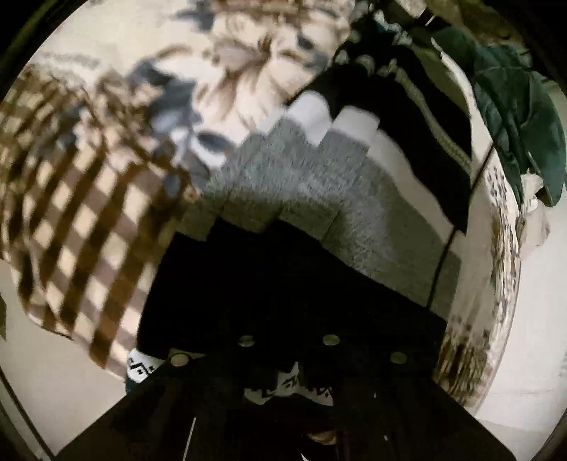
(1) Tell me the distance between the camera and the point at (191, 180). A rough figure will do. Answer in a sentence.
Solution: The camera is separated from the point at (191, 180) by 12 cm.
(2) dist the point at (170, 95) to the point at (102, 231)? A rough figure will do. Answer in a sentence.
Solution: The actual distance between the point at (170, 95) and the point at (102, 231) is close to 10 cm.
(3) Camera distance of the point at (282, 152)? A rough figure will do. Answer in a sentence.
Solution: Along the camera's viewing axis, the point at (282, 152) is 13 cm out.
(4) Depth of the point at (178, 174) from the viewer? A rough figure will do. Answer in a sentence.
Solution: The z-distance from the camera to the point at (178, 174) is 12 cm.
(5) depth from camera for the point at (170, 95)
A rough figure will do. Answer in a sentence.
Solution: From the lens, the point at (170, 95) is about 11 cm away.
